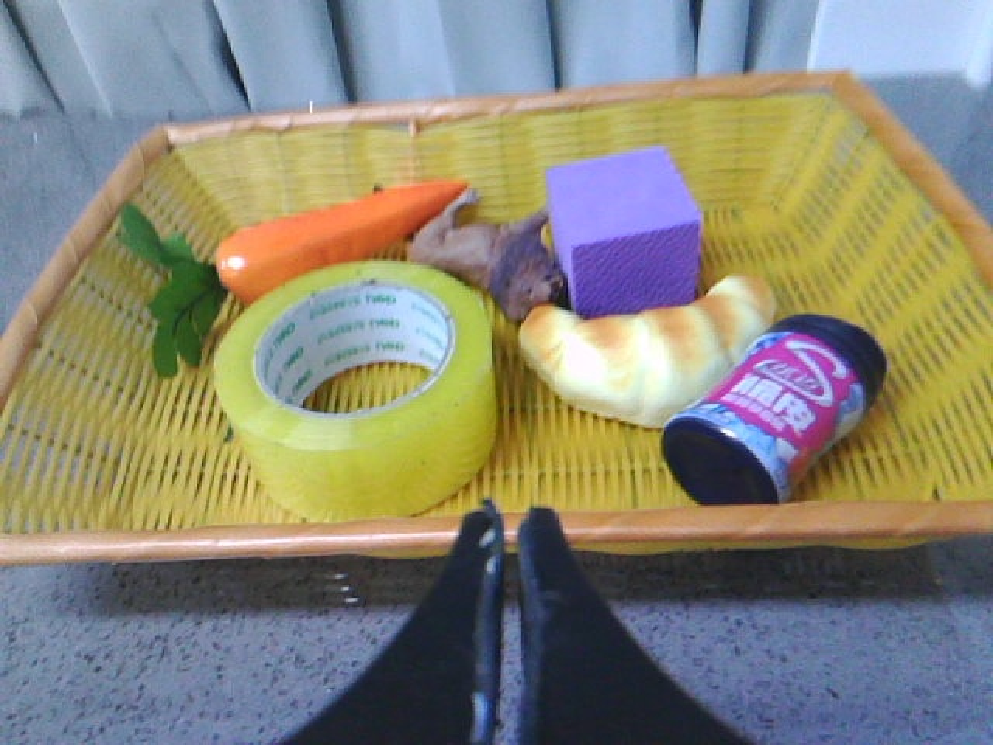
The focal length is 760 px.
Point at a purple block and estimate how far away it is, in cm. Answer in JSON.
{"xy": [626, 221], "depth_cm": 33.8}
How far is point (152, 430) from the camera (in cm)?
34.4
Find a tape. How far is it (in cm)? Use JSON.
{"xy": [391, 458], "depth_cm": 27.3}
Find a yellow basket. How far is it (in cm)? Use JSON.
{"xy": [823, 200], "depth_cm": 39.0}
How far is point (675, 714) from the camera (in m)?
0.07
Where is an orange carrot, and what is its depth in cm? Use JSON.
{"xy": [259, 256], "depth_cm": 38.3}
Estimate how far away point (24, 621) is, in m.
0.29
